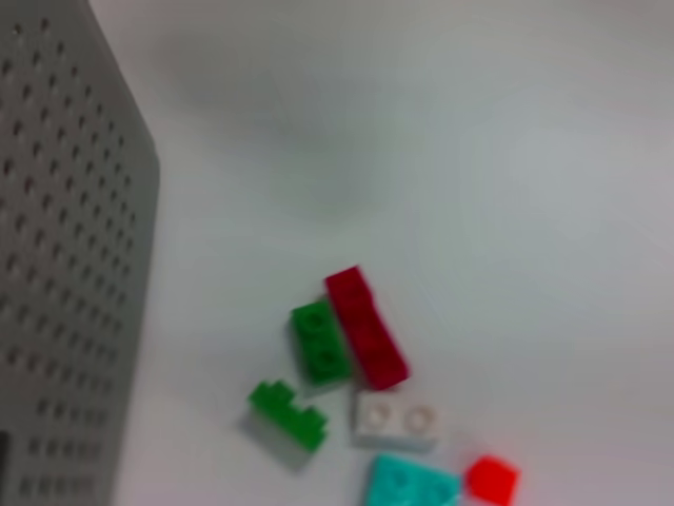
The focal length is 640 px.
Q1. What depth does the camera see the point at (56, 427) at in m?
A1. Close to 0.178 m.

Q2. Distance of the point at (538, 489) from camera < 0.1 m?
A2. no

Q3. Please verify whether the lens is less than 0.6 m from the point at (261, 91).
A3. yes

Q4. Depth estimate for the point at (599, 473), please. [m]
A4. It's about 0.235 m away.

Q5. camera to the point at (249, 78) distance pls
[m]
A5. Roughly 0.290 m from the viewpoint.

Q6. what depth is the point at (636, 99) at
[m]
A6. Roughly 0.285 m.

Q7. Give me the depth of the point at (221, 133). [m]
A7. Its depth is about 0.281 m.

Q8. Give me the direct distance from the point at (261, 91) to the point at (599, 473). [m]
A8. It's about 0.206 m.

